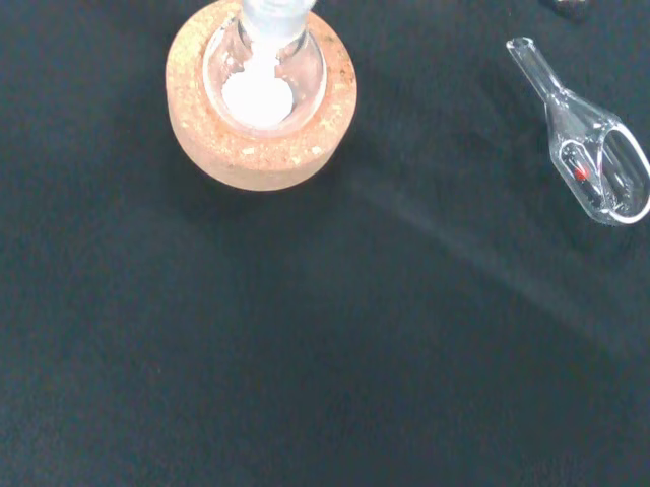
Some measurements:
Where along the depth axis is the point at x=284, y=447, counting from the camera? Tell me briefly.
The camera is 25.6 cm from the point at x=284, y=447.
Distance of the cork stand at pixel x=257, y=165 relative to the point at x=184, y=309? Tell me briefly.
Approximately 6.8 cm.
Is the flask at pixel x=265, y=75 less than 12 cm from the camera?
No
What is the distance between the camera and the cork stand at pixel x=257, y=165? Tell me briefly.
25.0 cm from the camera.
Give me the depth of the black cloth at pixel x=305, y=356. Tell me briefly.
I'd say 26.6 cm.
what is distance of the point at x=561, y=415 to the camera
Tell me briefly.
28.5 cm.
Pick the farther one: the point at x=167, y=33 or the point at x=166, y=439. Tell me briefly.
The point at x=167, y=33 lies farther out.
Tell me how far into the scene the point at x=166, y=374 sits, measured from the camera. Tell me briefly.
About 25.2 cm from the camera.
